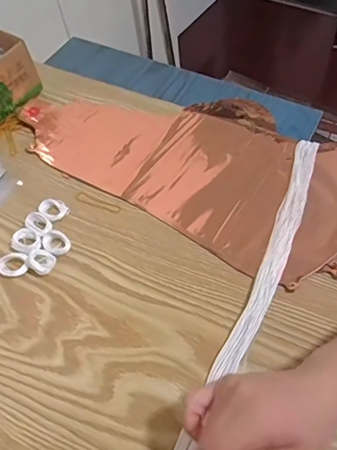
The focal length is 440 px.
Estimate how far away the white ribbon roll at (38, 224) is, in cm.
44.9
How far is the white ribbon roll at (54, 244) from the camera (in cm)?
43.8
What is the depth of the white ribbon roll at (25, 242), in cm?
43.9
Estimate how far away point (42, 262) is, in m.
0.42
